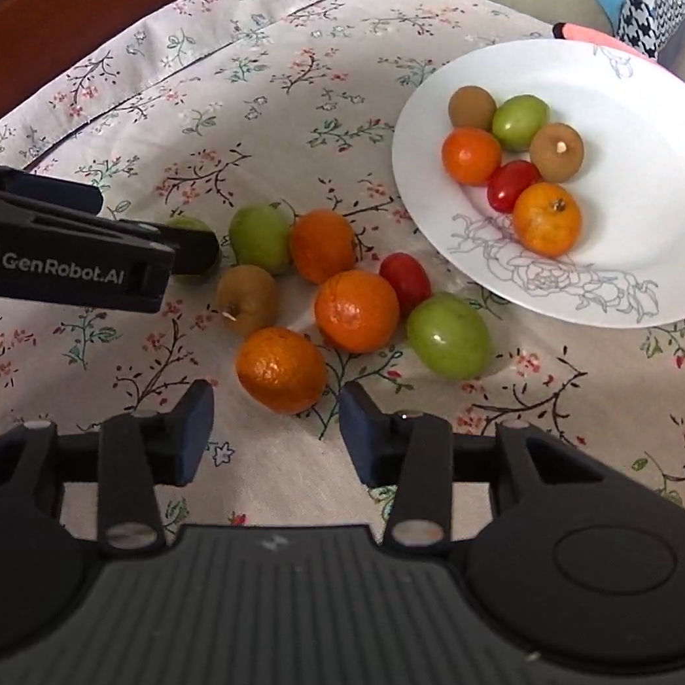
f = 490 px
Which way should the camera pan to bring the white plate at (673, 164) to the centre of the view, left or right?
right
To tow the white plate at (673, 164) further from the centre of the photo, which side of it should the rope be tied to, right or left?
right
